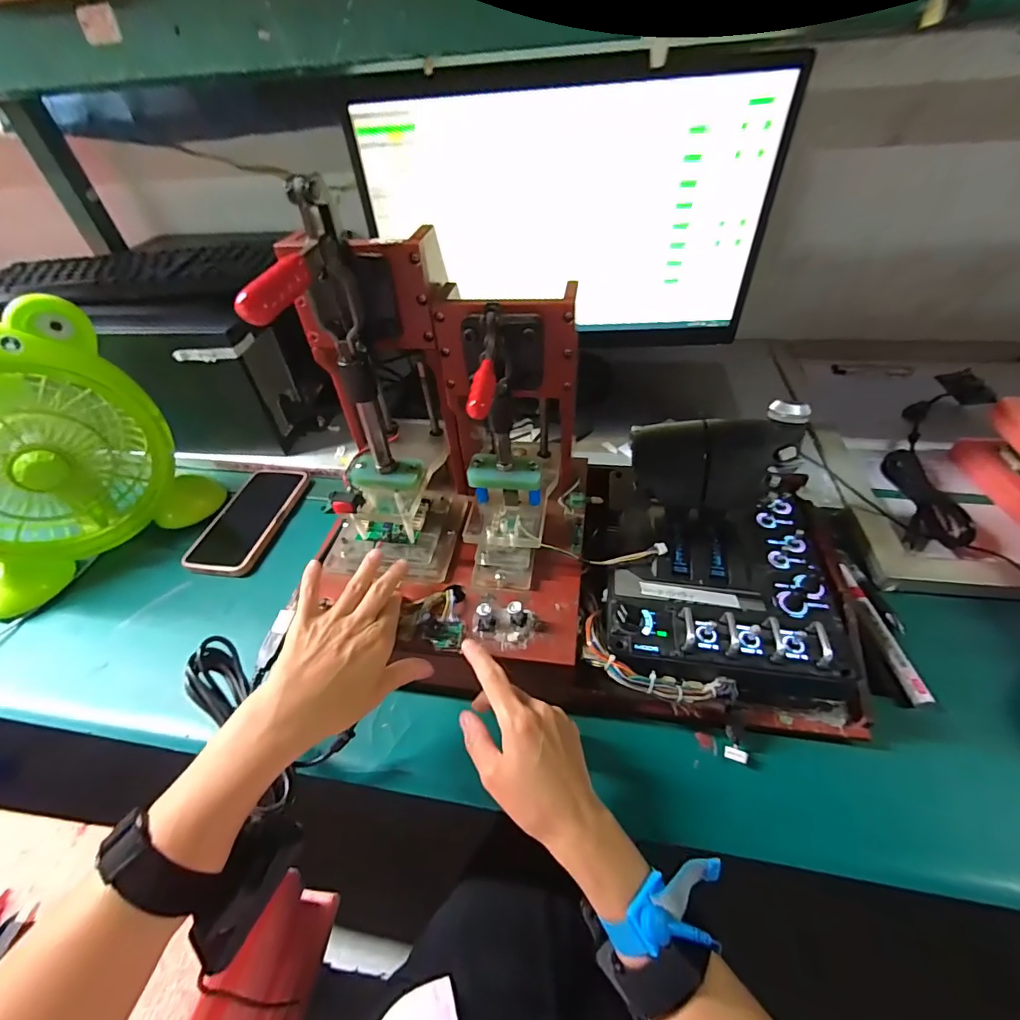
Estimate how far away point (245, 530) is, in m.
0.58
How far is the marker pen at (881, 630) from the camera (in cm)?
43.3
